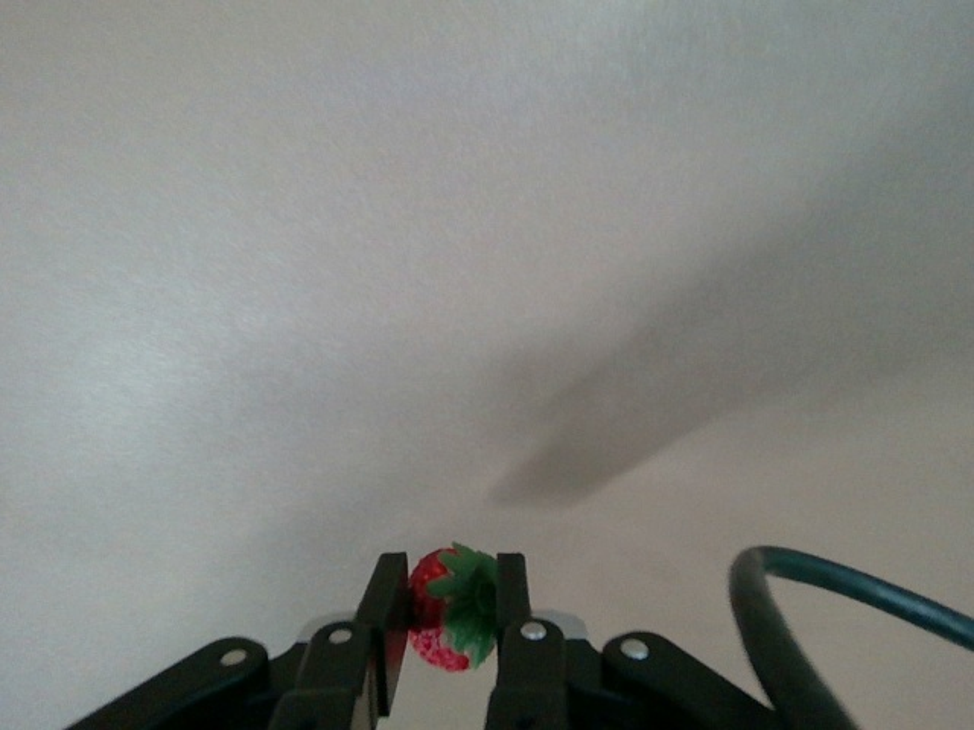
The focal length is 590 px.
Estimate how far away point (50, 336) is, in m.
0.216
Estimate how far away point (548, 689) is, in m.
0.094
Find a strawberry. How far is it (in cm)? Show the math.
Location: (454, 578)
Edge pixels: (453, 543), (453, 671)
Size in pixels = 671 - 543 = 128 px
Real size ≈ 3.3 cm
Distance from the camera = focal length · real size / size in pixels = 590 · 3.3 / 128 = 15.2 cm
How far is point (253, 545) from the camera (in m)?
0.242
